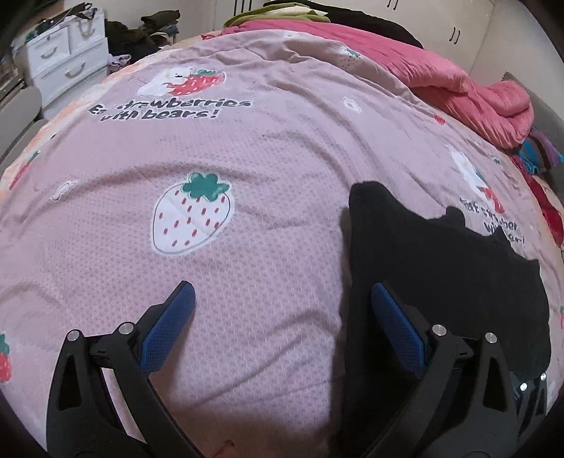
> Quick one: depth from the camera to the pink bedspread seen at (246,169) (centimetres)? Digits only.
18.0
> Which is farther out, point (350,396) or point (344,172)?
point (344,172)
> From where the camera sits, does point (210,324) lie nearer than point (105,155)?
Yes.
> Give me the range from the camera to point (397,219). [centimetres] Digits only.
14.7
